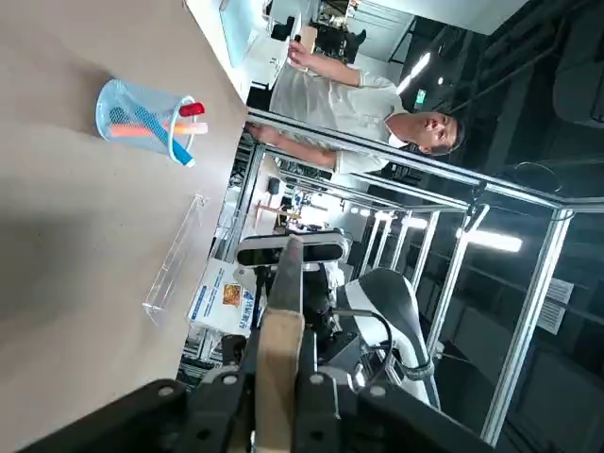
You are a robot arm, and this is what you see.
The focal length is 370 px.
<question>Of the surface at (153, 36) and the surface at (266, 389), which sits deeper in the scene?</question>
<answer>The surface at (153, 36).</answer>
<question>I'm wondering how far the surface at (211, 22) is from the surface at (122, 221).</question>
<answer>45.2 cm.</answer>
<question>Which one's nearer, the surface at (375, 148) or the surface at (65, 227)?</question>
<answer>The surface at (65, 227).</answer>
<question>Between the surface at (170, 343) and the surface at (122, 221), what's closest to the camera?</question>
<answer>The surface at (122, 221).</answer>
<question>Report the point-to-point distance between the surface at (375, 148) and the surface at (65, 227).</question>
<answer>96.7 cm.</answer>
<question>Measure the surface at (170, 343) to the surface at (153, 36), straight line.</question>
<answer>87.5 cm.</answer>
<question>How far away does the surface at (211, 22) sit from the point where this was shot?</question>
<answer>74.6 cm.</answer>
